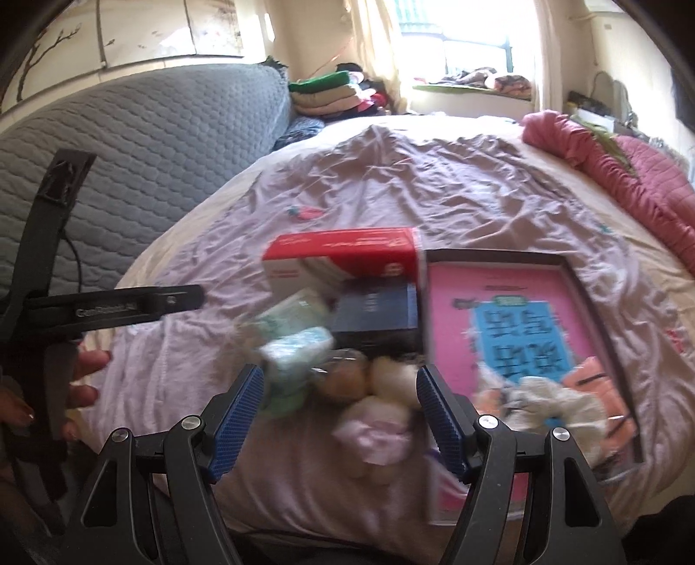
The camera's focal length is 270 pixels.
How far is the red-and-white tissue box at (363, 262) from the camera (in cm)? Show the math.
True size ≈ 17.1 cm
Edges: (264, 269), (420, 258)
Size in the image = √((420 - 264)² + (269 - 258)²) = 156 px
Depth = focal length × true size / size in the image = 270 × 17.1 / 156 = 29.6 cm
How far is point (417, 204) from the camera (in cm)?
49.6
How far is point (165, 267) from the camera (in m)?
0.455
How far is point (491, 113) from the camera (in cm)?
201.9
